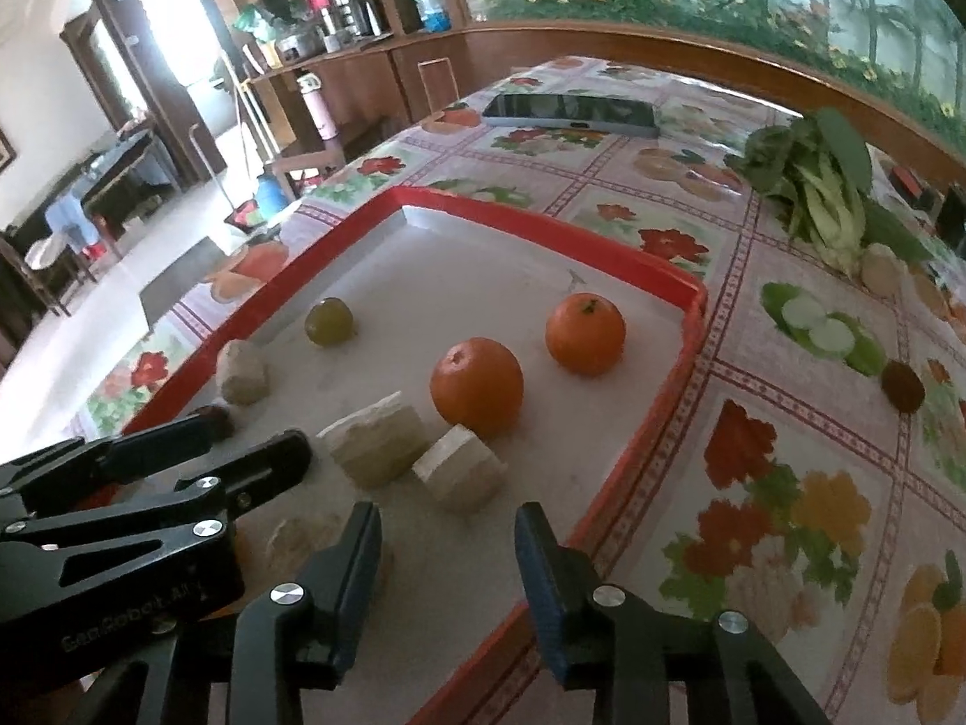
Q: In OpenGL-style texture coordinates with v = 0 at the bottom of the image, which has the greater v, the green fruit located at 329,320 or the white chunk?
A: the green fruit
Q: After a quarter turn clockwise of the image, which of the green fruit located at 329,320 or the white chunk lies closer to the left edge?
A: the white chunk
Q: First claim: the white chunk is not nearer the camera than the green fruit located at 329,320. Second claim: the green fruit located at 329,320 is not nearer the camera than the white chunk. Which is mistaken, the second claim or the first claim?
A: the first claim
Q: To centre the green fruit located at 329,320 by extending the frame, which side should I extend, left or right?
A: left
